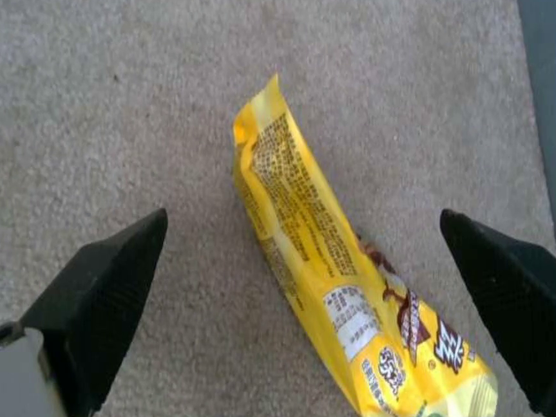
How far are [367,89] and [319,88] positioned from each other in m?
0.042

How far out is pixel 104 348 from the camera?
7.8 cm

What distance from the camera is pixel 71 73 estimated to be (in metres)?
0.154

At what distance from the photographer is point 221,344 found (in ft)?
0.511

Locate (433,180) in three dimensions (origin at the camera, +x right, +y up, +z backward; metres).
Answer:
(0.119, 0.016, -0.242)

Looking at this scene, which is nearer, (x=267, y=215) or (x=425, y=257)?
(x=267, y=215)

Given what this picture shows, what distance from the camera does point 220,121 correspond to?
0.181 meters

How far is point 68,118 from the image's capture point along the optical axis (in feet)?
0.490

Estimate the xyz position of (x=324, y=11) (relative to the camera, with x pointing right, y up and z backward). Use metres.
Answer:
(0.034, 0.109, -0.231)

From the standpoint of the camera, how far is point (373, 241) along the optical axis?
8.14 inches

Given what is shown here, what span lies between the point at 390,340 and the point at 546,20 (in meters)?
0.327

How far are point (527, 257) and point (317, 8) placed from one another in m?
0.191

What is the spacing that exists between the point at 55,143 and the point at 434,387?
0.718ft

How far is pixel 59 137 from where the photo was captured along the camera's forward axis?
0.146 meters

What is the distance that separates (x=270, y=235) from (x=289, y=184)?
0.028 m

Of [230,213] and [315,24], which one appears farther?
[315,24]

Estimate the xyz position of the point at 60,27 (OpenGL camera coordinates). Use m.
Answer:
(-0.109, 0.068, -0.156)

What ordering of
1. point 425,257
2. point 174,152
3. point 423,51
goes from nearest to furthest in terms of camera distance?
point 174,152, point 425,257, point 423,51

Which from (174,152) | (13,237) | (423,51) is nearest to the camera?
(13,237)

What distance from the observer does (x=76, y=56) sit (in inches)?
6.16

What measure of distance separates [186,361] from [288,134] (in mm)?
93

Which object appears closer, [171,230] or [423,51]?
[171,230]

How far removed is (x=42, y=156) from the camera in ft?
0.465
